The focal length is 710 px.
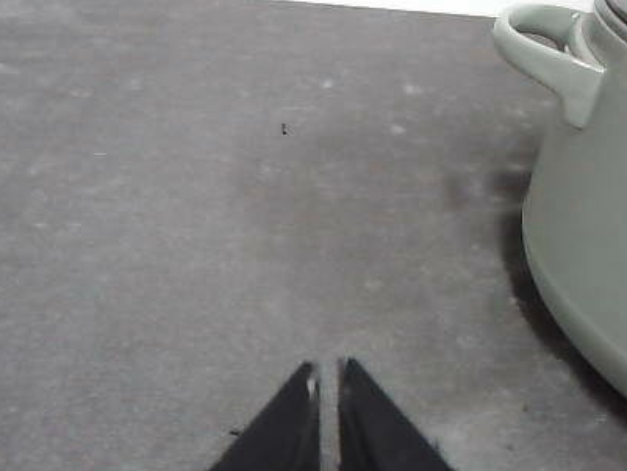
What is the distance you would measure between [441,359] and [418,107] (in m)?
0.261

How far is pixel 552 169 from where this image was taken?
0.966ft

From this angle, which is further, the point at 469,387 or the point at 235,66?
the point at 235,66

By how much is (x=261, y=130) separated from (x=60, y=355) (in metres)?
0.223

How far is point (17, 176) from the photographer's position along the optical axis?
0.399 metres

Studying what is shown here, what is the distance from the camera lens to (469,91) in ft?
1.803

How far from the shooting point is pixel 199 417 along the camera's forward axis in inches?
10.59

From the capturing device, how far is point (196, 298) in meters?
0.324

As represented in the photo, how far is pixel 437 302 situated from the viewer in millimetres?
331

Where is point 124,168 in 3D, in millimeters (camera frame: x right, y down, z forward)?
(-109, -39, 414)

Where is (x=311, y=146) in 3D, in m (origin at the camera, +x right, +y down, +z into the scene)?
(-0.001, -0.057, 0.454)

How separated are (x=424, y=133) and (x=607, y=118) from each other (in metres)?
0.235

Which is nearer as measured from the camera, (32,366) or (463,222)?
(32,366)

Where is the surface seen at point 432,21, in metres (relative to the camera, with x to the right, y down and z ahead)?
(0.118, -0.212, 0.693)

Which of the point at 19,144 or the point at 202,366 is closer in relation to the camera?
the point at 202,366

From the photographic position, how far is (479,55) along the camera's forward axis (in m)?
0.618

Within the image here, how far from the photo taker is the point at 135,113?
1.557ft

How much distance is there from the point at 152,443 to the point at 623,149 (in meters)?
0.195

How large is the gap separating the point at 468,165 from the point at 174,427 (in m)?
0.262

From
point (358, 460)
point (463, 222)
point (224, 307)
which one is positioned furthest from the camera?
point (463, 222)

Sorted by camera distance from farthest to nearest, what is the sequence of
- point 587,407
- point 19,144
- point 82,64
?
point 82,64 > point 19,144 > point 587,407

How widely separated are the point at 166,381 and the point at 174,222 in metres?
0.111

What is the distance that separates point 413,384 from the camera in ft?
0.945
